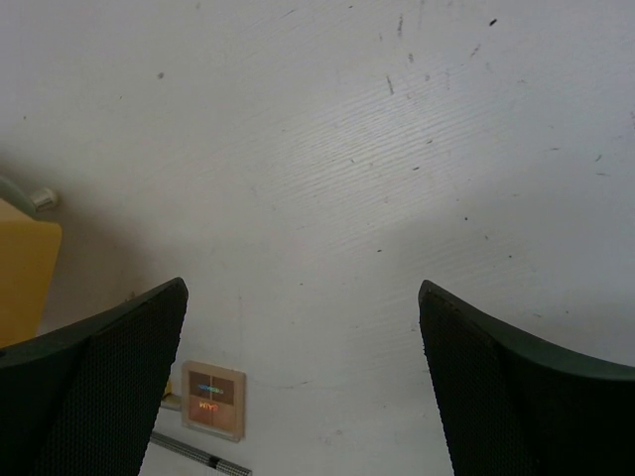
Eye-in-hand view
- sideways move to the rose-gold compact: Left 97 millimetres.
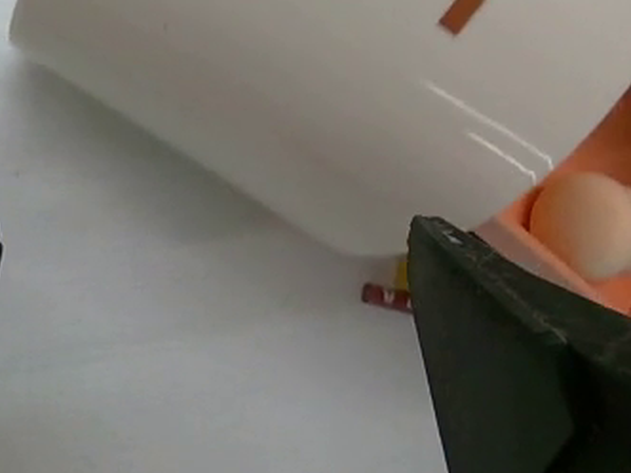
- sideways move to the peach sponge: Right 138 millimetres.
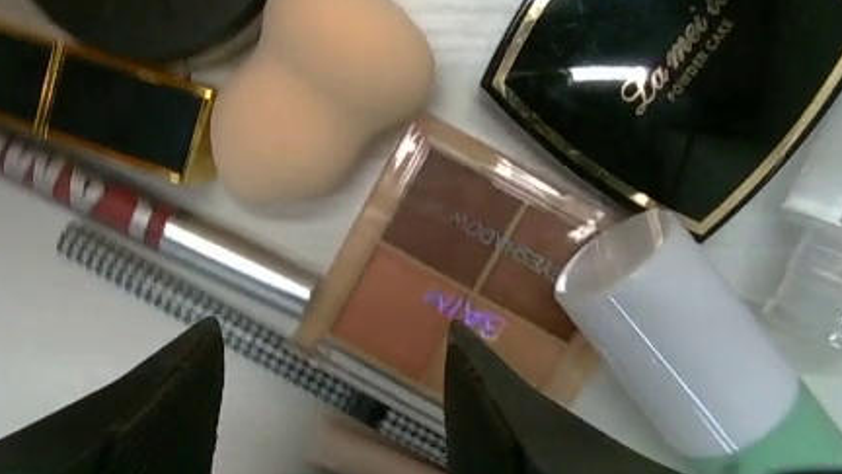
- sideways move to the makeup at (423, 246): Right 20 millimetres.
